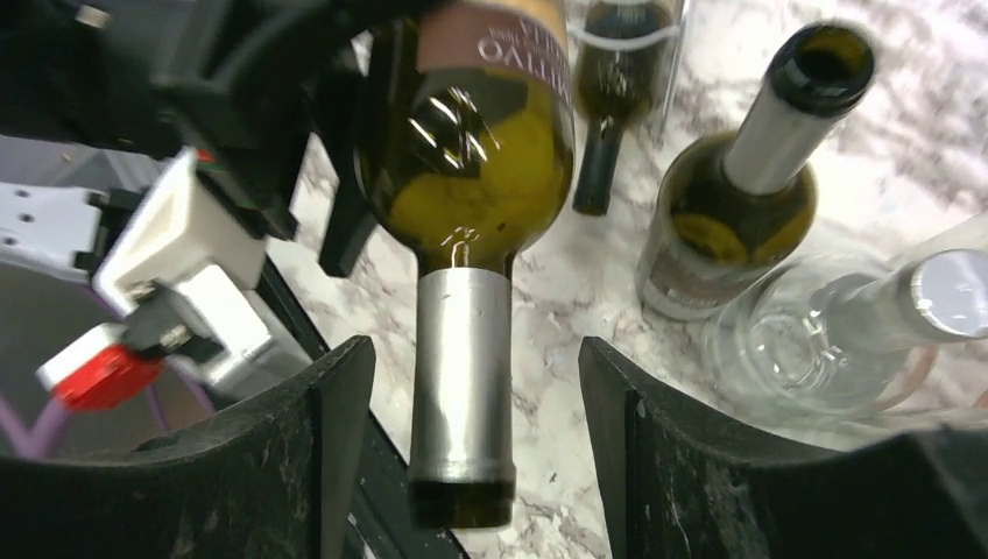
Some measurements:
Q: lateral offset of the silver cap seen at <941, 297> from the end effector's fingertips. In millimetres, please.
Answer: Something like 165 millimetres to the right.
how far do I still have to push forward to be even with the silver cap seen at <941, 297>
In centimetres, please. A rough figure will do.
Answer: About 3 centimetres, forward only.
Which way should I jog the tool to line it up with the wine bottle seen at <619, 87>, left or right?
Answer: Right, I think.
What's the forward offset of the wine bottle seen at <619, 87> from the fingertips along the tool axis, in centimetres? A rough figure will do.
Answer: 30 centimetres more.
